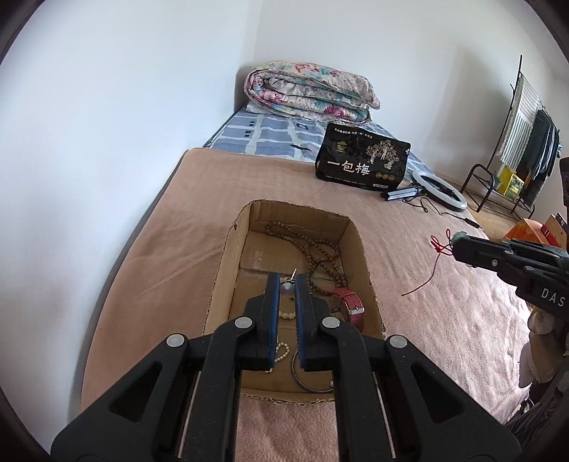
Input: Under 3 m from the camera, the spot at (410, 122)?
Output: Yep
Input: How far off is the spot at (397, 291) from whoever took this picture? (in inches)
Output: 12.4 in, roughly.
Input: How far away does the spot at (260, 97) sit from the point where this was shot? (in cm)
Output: It's 98.7 cm away.
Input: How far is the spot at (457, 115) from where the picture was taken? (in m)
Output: Its depth is about 1.387 m.
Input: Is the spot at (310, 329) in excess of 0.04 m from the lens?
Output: Yep
